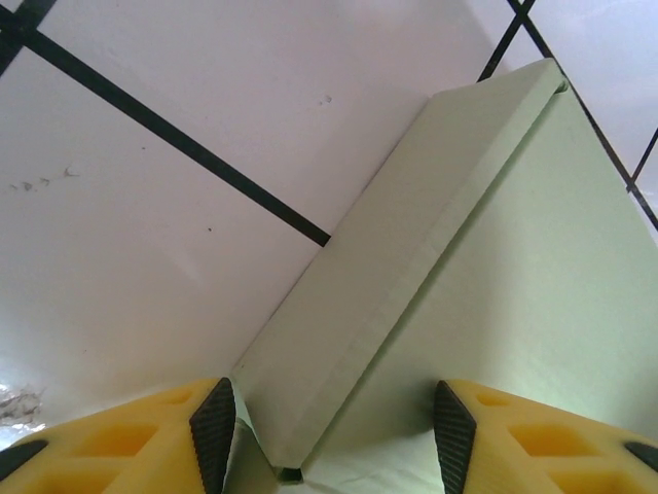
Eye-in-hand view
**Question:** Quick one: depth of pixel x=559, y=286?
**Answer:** 10.2 centimeters.

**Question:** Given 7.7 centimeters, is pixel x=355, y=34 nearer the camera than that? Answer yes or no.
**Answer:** No.

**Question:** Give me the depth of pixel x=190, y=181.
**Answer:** 9.6 centimeters.

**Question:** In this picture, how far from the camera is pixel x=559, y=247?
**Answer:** 9.9 centimeters.

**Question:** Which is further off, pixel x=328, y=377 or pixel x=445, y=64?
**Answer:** Pixel x=445, y=64.

